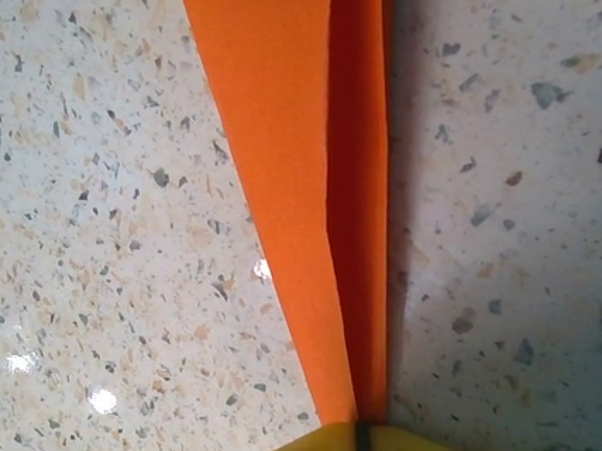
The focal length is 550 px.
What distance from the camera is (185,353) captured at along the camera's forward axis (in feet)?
0.371

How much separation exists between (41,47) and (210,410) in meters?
0.083

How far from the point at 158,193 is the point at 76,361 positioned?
50 mm

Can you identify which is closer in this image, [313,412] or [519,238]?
[519,238]

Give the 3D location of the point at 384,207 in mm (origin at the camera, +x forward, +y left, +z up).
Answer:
(81, -12, 3)

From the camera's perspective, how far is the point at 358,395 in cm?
8.9

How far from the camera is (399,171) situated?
0.083m

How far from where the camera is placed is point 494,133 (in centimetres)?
7.5

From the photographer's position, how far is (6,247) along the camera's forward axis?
5.52 inches

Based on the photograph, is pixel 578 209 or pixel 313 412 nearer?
pixel 578 209

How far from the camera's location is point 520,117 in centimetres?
7.2

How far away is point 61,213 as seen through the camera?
0.417 ft

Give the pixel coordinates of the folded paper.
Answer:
(275,78)

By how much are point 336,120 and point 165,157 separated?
0.041m

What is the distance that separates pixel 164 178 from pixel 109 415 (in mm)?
59

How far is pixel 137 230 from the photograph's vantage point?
0.115 meters

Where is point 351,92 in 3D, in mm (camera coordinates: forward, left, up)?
(79, -7, 19)

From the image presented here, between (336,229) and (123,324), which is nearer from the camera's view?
(336,229)
